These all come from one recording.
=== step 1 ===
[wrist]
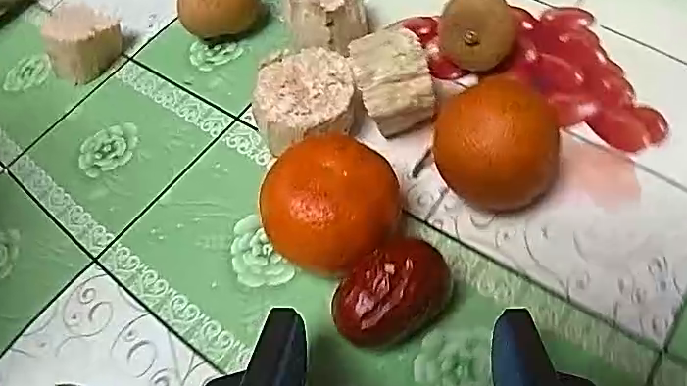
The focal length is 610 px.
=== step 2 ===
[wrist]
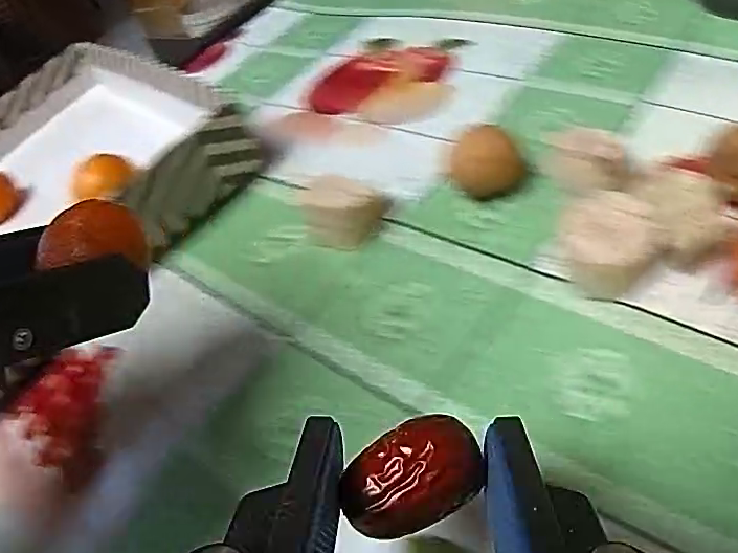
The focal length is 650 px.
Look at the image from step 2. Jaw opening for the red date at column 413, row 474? Approx. 1.9 centimeters
